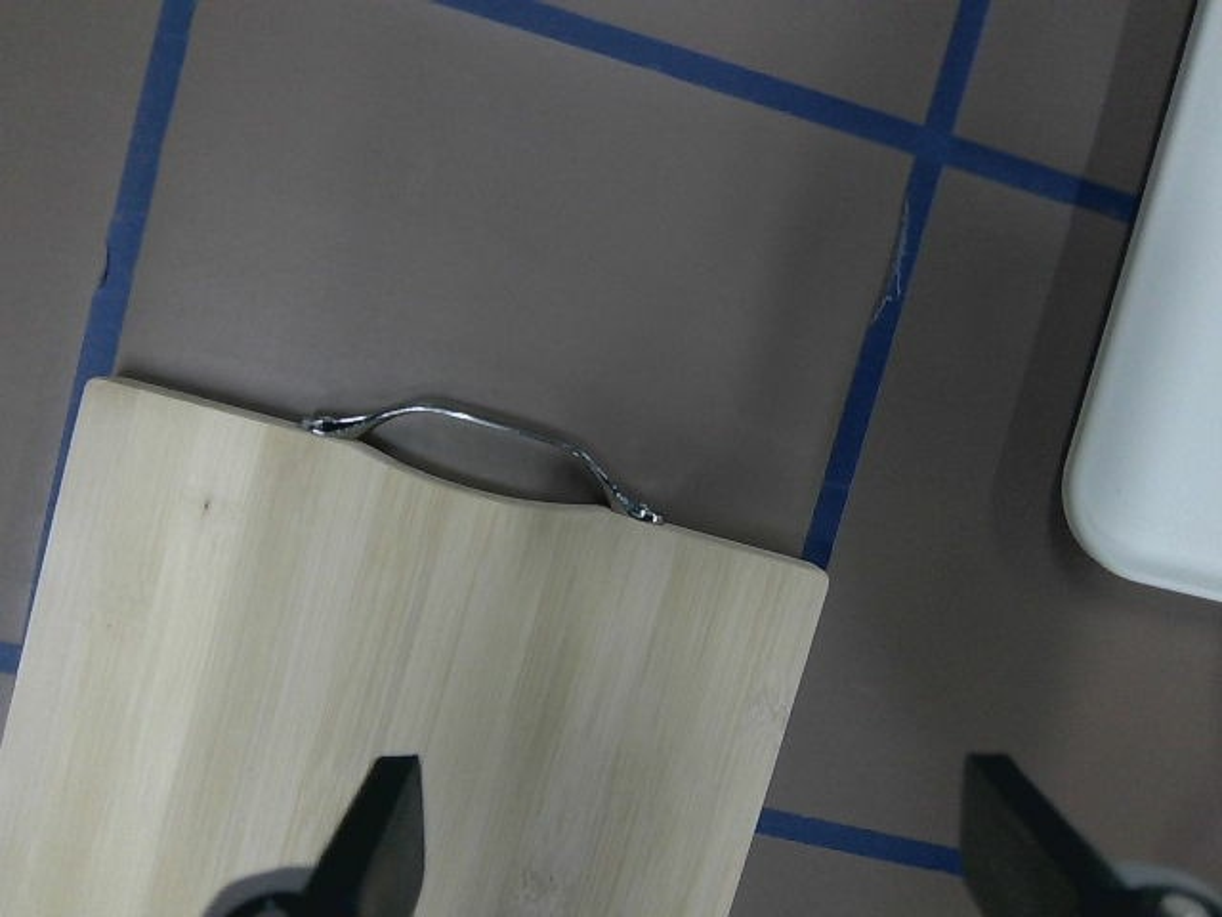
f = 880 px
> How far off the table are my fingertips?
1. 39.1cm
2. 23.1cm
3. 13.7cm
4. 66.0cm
3
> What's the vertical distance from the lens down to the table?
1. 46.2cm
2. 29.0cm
2
